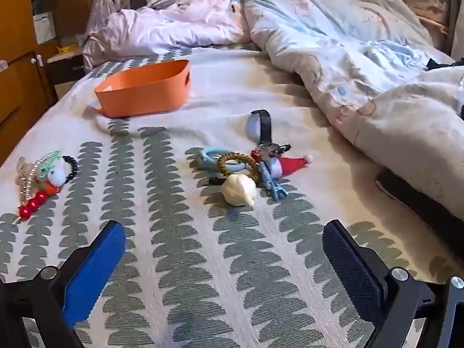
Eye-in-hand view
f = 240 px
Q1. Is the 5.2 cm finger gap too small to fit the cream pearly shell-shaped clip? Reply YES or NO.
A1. NO

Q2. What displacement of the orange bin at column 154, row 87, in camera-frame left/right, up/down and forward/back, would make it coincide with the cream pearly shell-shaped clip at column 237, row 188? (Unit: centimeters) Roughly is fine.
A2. 14 right, 15 down, 18 back

